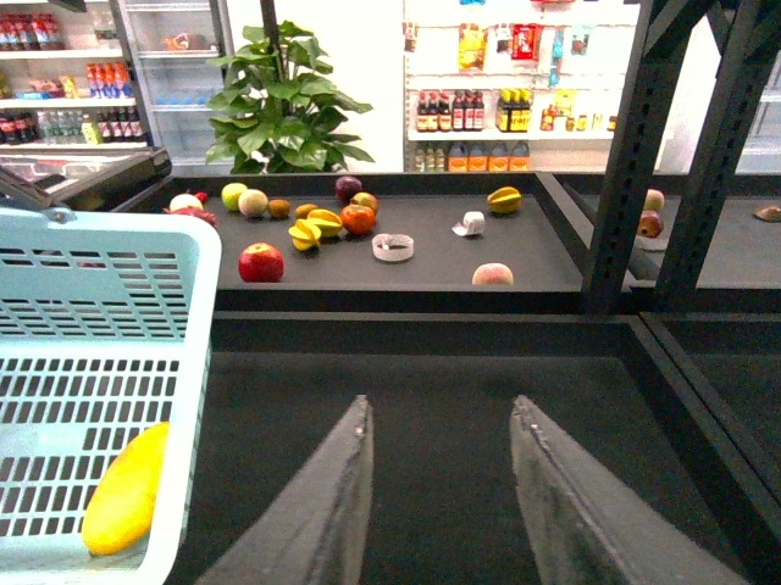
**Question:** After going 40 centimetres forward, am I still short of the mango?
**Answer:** no

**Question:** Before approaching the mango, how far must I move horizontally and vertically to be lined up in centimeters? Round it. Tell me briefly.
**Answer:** That's 24 centimetres to the left and 28 centimetres down.

